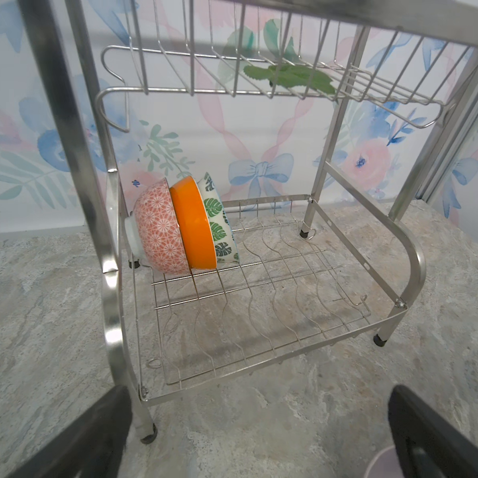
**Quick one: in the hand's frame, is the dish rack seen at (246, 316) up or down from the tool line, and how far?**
Down: 168 millimetres

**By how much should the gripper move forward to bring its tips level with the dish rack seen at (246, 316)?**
238 millimetres

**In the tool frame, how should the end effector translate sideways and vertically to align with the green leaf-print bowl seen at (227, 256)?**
Left: 40 millimetres, down: 73 millimetres

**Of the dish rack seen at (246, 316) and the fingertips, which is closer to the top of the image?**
The dish rack seen at (246, 316)

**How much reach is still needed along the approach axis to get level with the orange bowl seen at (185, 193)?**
239 millimetres

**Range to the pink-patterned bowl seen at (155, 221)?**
288 millimetres

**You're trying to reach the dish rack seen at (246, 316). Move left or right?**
Left

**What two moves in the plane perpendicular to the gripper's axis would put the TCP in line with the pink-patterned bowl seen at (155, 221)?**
Left: 112 millimetres, down: 21 millimetres

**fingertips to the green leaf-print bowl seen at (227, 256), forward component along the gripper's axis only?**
230 millimetres

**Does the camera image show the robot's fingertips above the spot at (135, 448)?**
Yes

